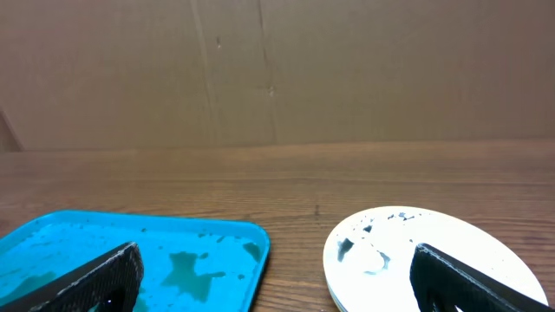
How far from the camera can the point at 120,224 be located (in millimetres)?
432

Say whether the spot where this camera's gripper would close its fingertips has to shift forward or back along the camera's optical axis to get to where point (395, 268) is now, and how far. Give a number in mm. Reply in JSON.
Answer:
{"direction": "forward", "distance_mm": 196}

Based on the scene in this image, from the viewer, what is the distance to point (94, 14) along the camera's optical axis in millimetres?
618

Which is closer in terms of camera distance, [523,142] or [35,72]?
[523,142]

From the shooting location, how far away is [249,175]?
21.20 inches

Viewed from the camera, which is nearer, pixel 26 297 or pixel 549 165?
pixel 26 297

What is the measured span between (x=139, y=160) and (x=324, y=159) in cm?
44.4

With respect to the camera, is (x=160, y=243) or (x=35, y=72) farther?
(x=35, y=72)

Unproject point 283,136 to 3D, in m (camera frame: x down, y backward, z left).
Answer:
(-0.042, -0.644, -0.019)

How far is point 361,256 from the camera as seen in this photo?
12.09 inches

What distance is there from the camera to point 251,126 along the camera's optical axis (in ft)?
2.13

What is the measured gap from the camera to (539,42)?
1.526 feet

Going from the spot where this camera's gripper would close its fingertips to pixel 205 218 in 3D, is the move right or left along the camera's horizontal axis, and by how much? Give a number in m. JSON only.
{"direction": "left", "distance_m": 0.105}

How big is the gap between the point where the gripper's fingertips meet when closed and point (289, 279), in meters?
0.24

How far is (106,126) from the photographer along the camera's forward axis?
0.75 meters

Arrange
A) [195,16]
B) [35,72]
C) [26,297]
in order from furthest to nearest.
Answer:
[35,72] → [195,16] → [26,297]

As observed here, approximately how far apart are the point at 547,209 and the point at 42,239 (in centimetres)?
70.8

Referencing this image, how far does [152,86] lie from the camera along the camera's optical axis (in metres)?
0.66

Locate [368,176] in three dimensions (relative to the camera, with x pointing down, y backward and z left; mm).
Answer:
(37, -480, -159)

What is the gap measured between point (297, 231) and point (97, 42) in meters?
0.63

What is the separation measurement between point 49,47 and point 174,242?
638 mm

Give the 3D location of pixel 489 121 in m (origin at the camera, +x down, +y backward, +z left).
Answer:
(-0.064, -0.536, -0.413)

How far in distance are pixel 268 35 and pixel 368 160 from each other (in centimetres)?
31.4

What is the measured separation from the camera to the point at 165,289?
31.4cm

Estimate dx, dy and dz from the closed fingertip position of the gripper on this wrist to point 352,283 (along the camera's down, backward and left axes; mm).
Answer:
(94, -183, -77)

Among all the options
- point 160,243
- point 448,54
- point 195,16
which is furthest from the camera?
point 195,16

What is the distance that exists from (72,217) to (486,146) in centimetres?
73.9
